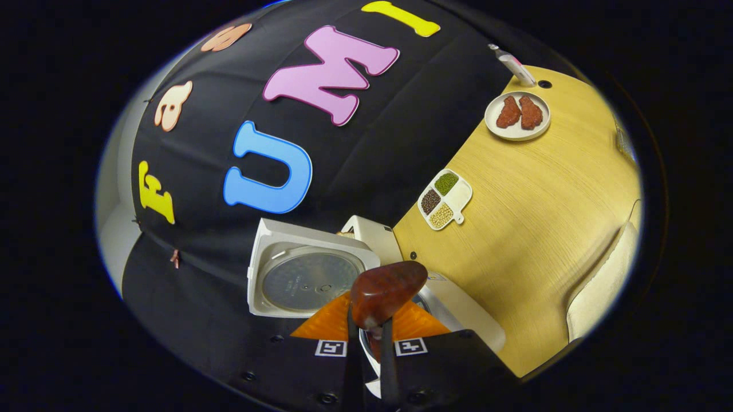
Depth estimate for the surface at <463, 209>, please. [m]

0.403 meters.

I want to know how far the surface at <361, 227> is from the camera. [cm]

49.7 centimeters.

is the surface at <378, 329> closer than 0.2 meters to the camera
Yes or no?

Yes.

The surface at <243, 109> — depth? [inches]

14.3 inches.

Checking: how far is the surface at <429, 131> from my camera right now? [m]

0.505 meters.

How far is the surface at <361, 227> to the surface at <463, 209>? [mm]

274 millimeters.

